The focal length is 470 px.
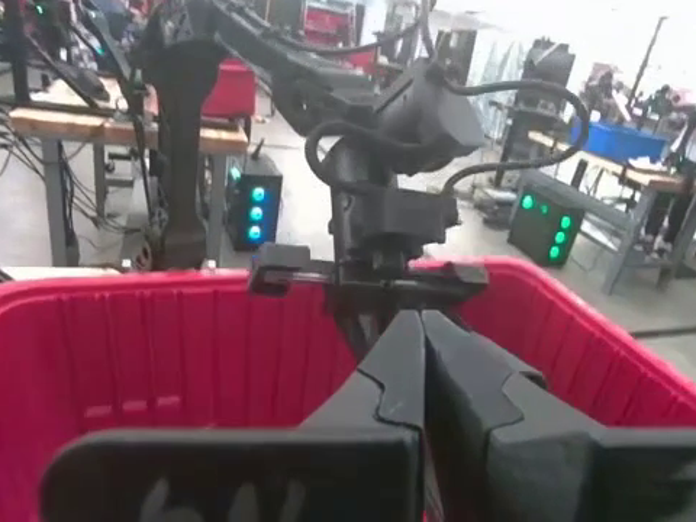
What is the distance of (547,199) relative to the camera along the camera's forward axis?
3.398 meters

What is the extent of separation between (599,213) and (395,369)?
3572 mm

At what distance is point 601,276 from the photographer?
3.347 metres

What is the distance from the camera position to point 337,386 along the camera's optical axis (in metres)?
0.565

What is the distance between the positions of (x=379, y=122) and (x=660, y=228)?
11.915 feet

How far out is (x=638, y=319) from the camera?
285.5 centimetres

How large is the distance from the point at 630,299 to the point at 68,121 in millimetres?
3341

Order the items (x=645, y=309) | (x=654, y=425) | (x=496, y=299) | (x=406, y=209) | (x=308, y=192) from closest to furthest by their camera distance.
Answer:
(x=406, y=209) < (x=654, y=425) < (x=496, y=299) < (x=645, y=309) < (x=308, y=192)

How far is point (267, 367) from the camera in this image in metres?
0.520

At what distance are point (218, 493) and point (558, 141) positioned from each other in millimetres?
4037

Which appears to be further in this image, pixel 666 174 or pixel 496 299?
pixel 666 174

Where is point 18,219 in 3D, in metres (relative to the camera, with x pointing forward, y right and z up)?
(2.547, -1.714, 0.216)

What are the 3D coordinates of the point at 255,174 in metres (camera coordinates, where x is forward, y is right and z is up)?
(2.664, -0.509, 0.483)

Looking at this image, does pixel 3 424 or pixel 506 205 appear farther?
pixel 506 205

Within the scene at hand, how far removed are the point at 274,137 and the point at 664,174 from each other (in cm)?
369.7

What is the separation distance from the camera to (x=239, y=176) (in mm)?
2640

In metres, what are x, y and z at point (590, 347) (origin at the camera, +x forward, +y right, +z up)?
(0.485, 0.260, -0.092)

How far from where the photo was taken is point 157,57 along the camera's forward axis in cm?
53.1

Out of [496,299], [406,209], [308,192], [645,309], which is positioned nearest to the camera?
[406,209]

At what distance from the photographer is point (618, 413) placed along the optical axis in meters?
0.452

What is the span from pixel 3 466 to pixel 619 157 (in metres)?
3.679

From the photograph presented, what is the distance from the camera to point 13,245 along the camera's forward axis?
2325mm

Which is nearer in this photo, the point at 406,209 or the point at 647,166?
the point at 406,209
